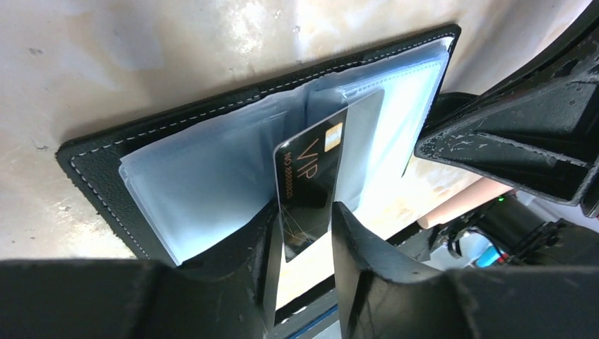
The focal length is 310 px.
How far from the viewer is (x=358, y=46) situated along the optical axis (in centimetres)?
11.5

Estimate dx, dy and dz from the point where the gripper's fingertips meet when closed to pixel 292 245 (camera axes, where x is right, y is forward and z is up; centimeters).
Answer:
(-0.6, 0.5, -1.9)

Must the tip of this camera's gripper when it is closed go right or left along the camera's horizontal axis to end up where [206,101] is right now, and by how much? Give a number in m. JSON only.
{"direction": "left", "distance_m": 0.030}

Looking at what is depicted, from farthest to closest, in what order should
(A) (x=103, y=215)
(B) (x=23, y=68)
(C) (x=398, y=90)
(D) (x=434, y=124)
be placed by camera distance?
(D) (x=434, y=124) > (C) (x=398, y=90) > (A) (x=103, y=215) > (B) (x=23, y=68)

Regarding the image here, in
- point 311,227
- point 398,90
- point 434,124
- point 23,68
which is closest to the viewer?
point 23,68

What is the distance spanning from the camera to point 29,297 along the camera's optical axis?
0.031 m

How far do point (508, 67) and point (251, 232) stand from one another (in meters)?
0.196

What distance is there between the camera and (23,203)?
0.086 meters

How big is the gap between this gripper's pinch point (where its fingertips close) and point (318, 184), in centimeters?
2.2

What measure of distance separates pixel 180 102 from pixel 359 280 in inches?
2.80

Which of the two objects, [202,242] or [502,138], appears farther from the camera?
[502,138]

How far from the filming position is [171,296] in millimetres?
36

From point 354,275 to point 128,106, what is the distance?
0.075 meters

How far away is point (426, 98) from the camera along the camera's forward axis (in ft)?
0.476

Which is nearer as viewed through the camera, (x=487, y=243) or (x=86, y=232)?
(x=86, y=232)

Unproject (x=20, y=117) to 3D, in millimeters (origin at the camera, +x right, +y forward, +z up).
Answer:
(-68, 72, 12)

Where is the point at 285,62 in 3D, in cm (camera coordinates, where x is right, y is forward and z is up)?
(-0.7, 10.2, 3.6)

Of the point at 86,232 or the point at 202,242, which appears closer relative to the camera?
the point at 86,232

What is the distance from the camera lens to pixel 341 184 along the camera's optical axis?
0.147 meters

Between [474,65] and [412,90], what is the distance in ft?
0.216

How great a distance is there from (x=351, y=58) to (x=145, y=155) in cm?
7.9

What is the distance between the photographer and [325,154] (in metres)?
0.122

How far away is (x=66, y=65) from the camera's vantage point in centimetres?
7.0

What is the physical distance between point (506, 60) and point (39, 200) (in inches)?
9.36

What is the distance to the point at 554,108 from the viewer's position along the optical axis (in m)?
0.138

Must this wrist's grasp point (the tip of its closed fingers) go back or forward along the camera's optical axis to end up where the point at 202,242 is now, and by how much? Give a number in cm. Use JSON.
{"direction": "back", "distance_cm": 2.1}

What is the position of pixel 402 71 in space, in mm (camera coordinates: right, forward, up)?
(39, 121, 39)
